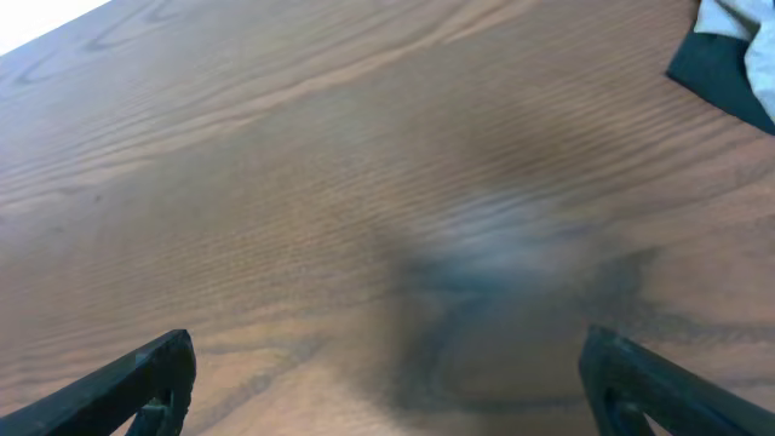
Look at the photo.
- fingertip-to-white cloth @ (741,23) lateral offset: right 177 mm
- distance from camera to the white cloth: 195 mm
